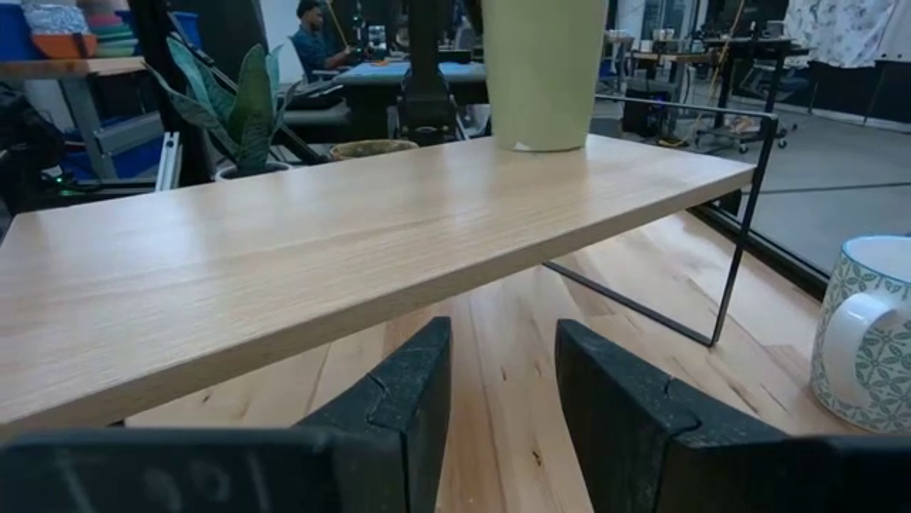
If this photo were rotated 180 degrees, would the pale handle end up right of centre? no
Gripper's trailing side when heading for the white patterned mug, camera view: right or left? left
